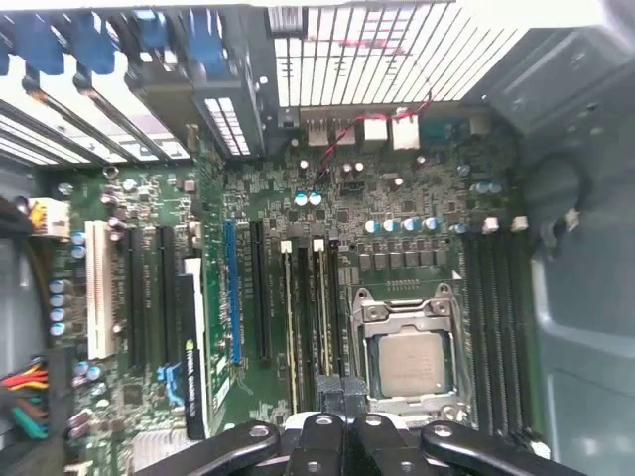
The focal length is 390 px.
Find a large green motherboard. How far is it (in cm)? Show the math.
Location: (305, 258)
Endpoints: (64, 317), (525, 267)
Size in the image = sqrt((525 - 64)^2 + (317 - 267)^2) = 464 px
Real size ≈ 31.0 cm
Distance = focal length * real size / size in the image = 390 * 31.0 / 464 = 26.1 cm
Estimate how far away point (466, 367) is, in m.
0.263
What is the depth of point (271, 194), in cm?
26.8
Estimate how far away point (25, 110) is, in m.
0.174
